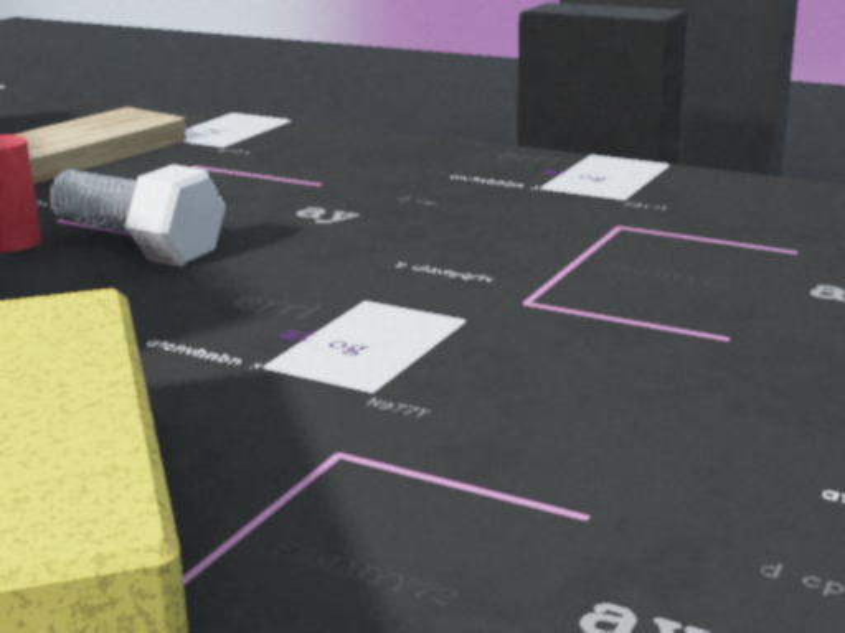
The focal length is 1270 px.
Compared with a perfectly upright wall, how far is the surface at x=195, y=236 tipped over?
Roughly 0°
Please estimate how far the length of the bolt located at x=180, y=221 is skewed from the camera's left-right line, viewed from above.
Roughly 31°
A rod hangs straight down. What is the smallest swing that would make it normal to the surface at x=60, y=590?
Roughly 89°
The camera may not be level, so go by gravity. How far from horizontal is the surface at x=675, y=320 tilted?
Roughly 0°
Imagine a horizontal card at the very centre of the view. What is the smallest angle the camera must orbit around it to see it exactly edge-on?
Roughly 22°
